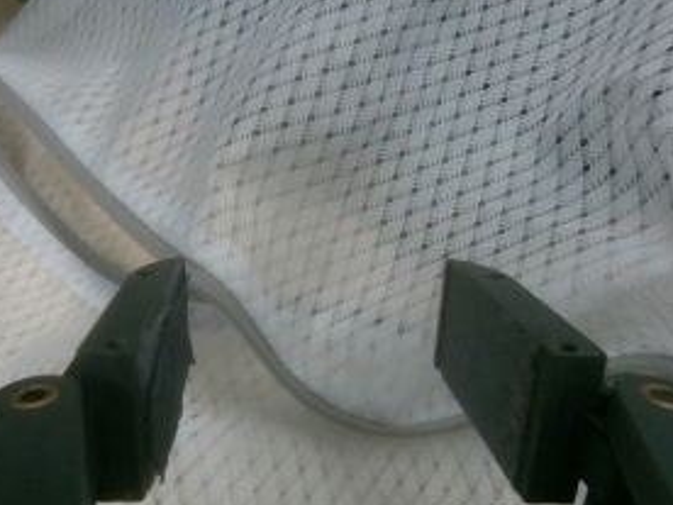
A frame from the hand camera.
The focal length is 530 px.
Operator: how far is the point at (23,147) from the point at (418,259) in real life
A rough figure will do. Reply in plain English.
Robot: Just about 7 inches.
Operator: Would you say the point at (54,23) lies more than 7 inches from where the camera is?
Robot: Yep
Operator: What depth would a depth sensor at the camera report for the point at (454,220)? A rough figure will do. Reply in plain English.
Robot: That's 6 inches.
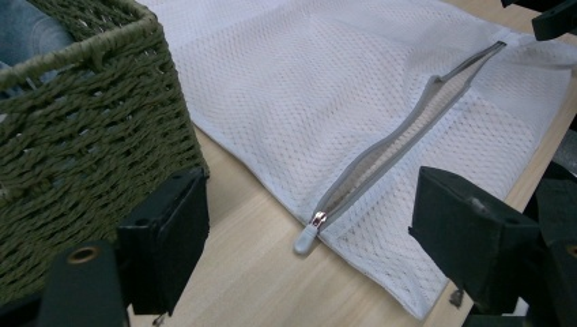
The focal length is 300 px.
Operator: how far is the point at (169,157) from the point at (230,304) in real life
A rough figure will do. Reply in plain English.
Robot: Just about 4 inches.
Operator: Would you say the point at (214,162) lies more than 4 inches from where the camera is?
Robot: Yep
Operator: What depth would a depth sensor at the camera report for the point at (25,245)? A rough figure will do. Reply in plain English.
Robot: That's 6 inches.
